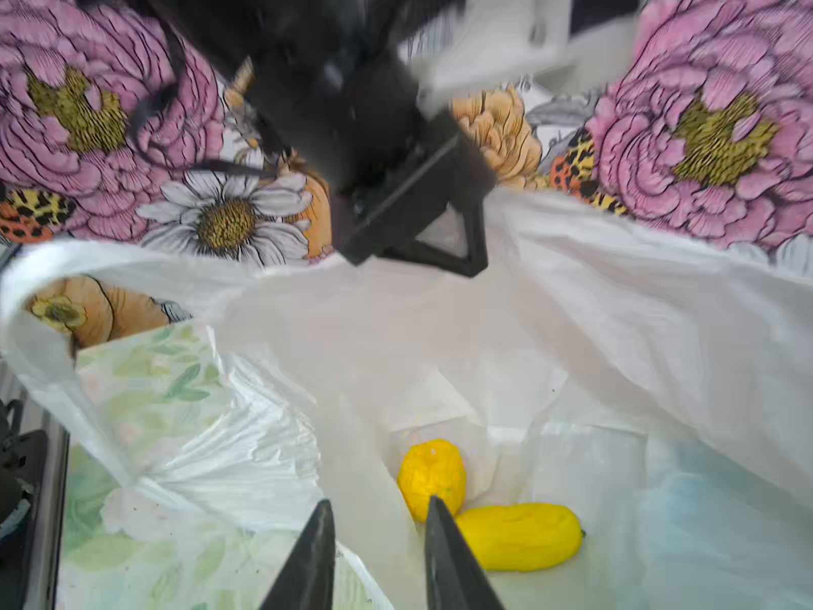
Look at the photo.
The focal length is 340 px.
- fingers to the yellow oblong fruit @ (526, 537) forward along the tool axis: 116 mm
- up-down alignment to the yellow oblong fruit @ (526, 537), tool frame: Down: 188 mm
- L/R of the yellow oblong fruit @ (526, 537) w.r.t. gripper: Right
